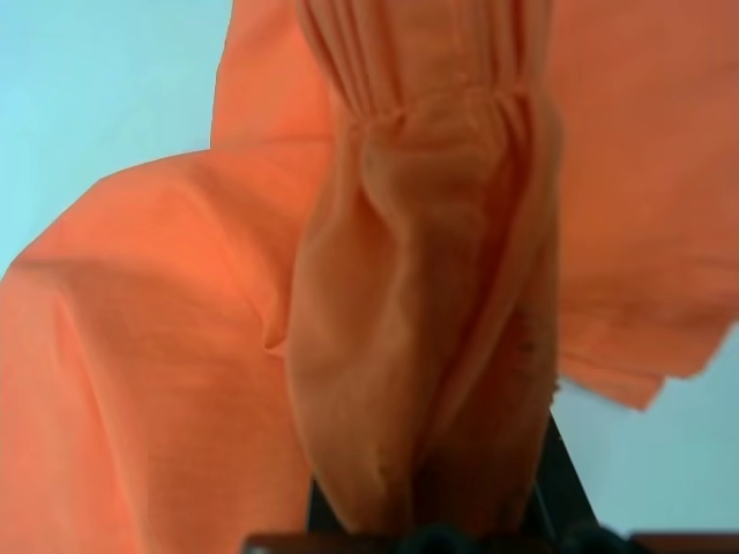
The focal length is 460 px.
1. Which is closer to the camera if you compare the spot at pixel (129, 98) and the spot at pixel (139, 257)?
(a) the spot at pixel (129, 98) (b) the spot at pixel (139, 257)
(b)
2. Find the distance between the spot at pixel (254, 274) and the camera.
(a) 13.0cm (b) 24.2cm
(a)
3. Which has the larger distance to the camera, the spot at pixel (17, 149) or the spot at pixel (243, 216)?
(a) the spot at pixel (243, 216) (b) the spot at pixel (17, 149)
(b)
4. Where along the depth axis is the spot at pixel (432, 163), counting from the camera?
(a) 19.4cm (b) 2.7cm (c) 10.0cm (d) 5.2cm
(c)
5. What's the range from the camera to the spot at pixel (721, 332)?
(a) 12.0cm (b) 20.0cm
(a)
6. Now find how far the spot at pixel (17, 149) is from the spot at pixel (129, 98).
(a) 10.6cm (b) 1.9cm (c) 5.9cm (d) 3.3cm
(c)
